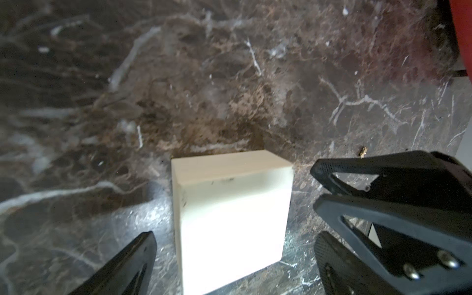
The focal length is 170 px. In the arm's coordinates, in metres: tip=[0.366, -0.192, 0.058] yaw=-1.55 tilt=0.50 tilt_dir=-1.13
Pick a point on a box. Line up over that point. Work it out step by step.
Box: pixel (230, 217)
Going straight down, the gripper lands at: (227, 230)
Gap right in the image ≈ 0.002 m
Gap up in the image ≈ 0.009 m
Image right, in the arm's axes = (cos(yaw), sin(yaw)) = (cos(-1.55), sin(-1.55)) = (0.021, -1.000)
Image up, in the arm's axes = (-sin(yaw), cos(yaw)) = (1.000, 0.021)
Move = gap right × image right + gap up × image up = 0.002 × (0.021, -1.000) + 0.009 × (1.000, 0.021) = (0.009, -0.002) m
New position = tip + move = (0.366, -0.192) + (0.009, -0.002) = (0.375, -0.194) m
Distance to move = √(0.009² + (-0.002)²) = 0.009 m
Lined up before the move (within 0.02 m)? 0.009 < 0.02, so yes
